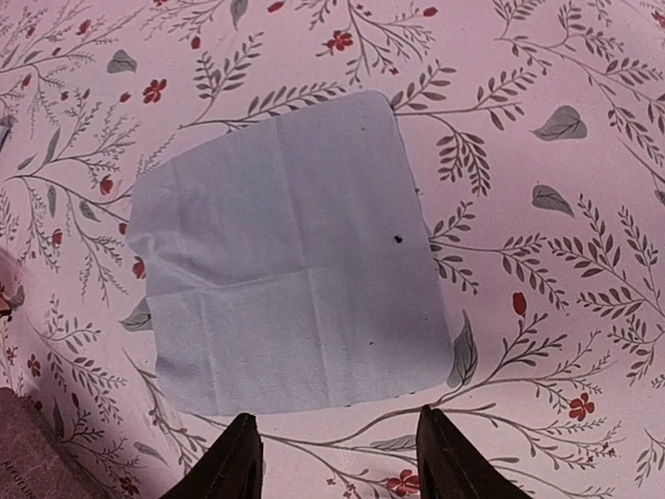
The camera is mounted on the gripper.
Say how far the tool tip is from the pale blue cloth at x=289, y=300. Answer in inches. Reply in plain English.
The pale blue cloth at x=289, y=300 is 2.7 inches away.
